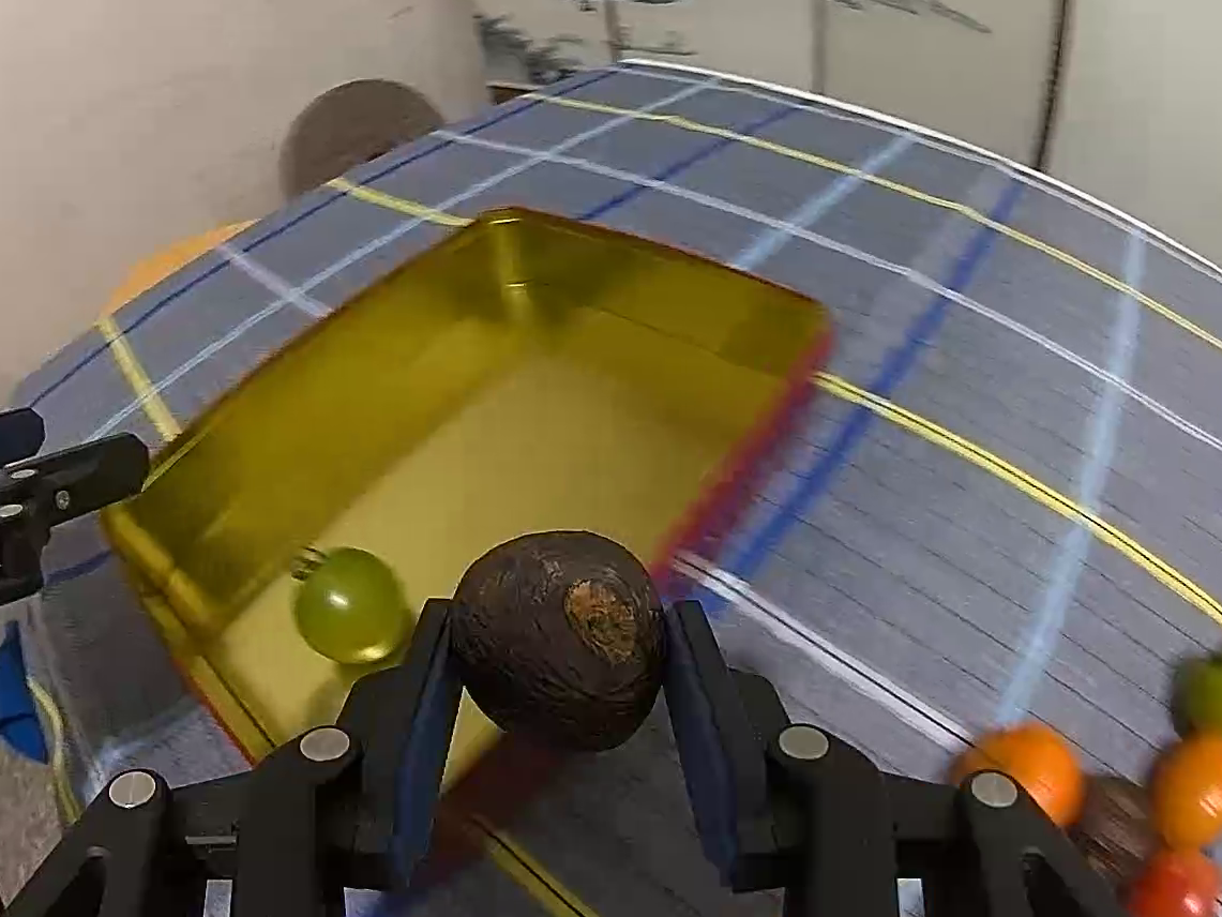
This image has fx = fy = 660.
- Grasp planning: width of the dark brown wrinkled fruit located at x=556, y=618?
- 1.4 inches
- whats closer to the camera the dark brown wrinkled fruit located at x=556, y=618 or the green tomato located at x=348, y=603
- the dark brown wrinkled fruit
